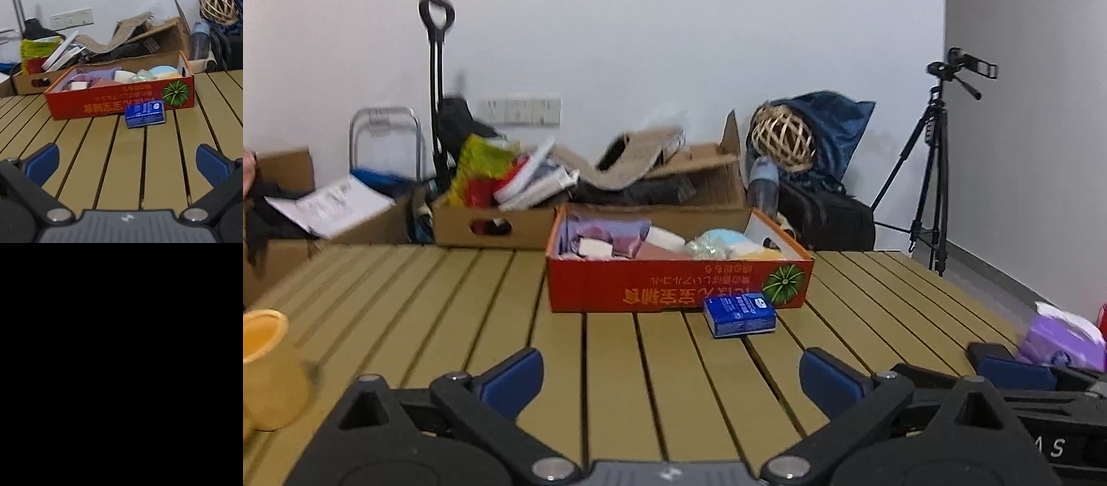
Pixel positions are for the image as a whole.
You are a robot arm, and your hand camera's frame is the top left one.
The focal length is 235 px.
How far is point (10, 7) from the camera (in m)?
1.256
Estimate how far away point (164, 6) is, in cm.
113.6
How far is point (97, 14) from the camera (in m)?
1.226
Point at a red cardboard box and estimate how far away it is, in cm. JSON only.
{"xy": [109, 105], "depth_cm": 49.9}
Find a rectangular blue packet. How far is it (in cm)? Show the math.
Position in the image: (145, 114)
Edges: (124, 117), (164, 111)
Span in pixels = √((164 - 124)² + (117 - 111)²) = 40 px
Actual span ≈ 7.6 cm
Distance = focal length × actual span / span in pixels = 235 × 7.6 / 40 = 44.6 cm
